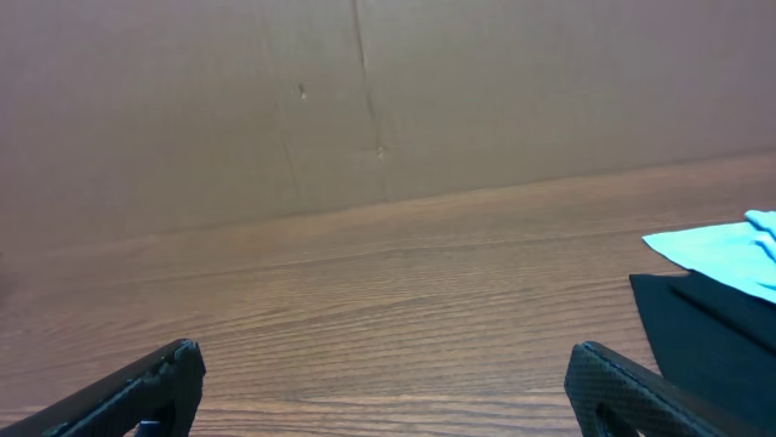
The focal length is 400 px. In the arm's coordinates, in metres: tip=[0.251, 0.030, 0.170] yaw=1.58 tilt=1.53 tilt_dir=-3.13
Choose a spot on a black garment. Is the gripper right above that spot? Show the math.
Black garment: at (709, 325)
Going straight down, the gripper lands: below the image
Error right in the image: about 0.218 m
Error up in the image: about 0.163 m
Image right, in the arm's axes = (cos(yaw), sin(yaw)) = (cos(1.58), sin(1.58)) = (-0.009, 1.000)
Image up, in the arm's axes = (-sin(yaw), cos(yaw)) = (-1.000, -0.009)
Move = error right * image right + error up * image up = 0.218 * (-0.009, 1.000) + 0.163 * (-1.000, -0.009) = (-0.165, 0.217) m
Target = tip + move = (0.251, 0.030) + (-0.165, 0.217) = (0.086, 0.247) m
Length of the move = sqrt((-0.165)^2 + 0.217^2) = 0.273 m
Lined up (within 0.02 m)? 0.273 >= 0.02, so no
